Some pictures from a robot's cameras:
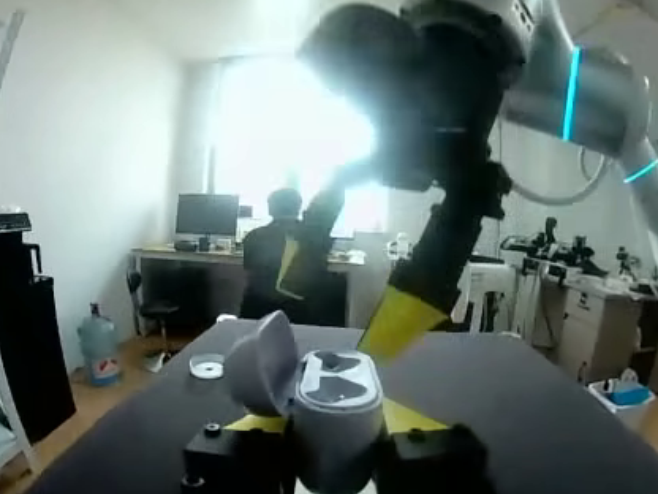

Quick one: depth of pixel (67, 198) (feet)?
4.9 feet
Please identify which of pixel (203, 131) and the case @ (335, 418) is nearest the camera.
the case @ (335, 418)
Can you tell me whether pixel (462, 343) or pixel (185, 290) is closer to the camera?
pixel (462, 343)
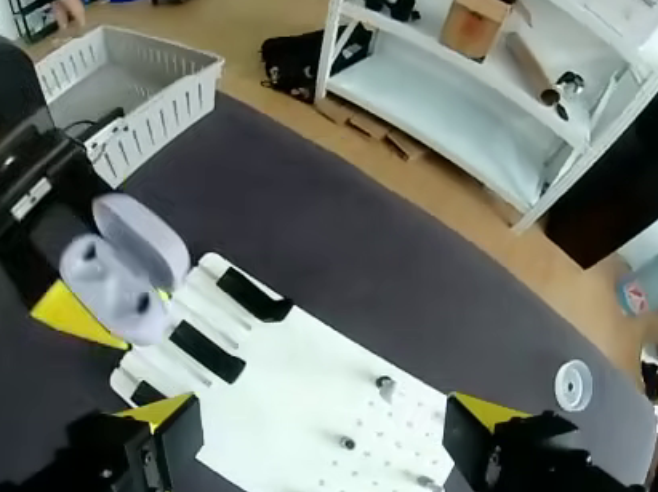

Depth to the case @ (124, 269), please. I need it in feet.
0.3 feet
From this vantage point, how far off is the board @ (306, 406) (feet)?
0.8 feet
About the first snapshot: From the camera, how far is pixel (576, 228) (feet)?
7.8 feet
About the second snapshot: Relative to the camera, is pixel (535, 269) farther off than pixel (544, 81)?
yes
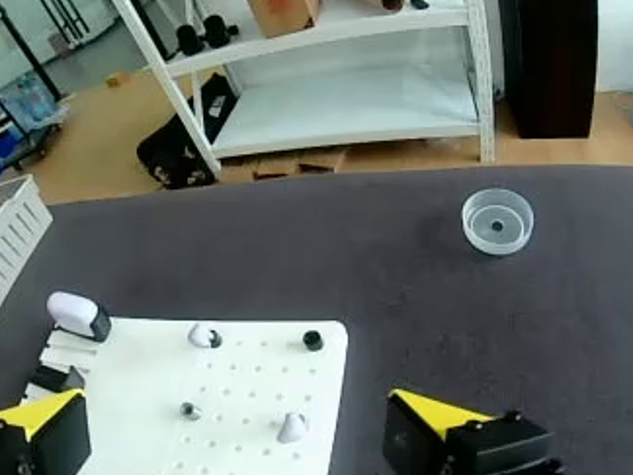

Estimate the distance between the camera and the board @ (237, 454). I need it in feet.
0.8 feet
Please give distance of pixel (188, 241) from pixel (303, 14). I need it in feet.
3.4 feet
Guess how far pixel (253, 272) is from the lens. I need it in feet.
1.2 feet
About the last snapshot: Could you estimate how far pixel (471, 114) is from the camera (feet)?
4.6 feet
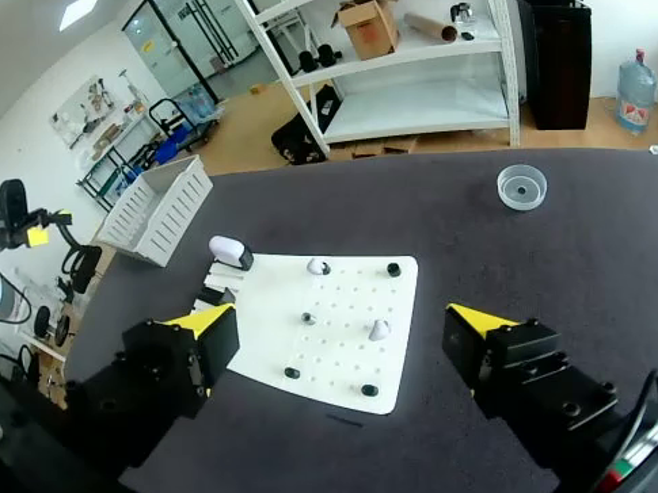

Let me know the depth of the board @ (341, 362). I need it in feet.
0.8 feet
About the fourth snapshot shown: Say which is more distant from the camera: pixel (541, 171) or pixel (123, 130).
pixel (123, 130)
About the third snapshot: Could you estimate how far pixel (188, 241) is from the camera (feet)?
1.3 feet
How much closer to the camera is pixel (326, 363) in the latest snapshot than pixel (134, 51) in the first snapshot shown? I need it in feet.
5.2 feet
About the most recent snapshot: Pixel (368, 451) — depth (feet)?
0.7 feet
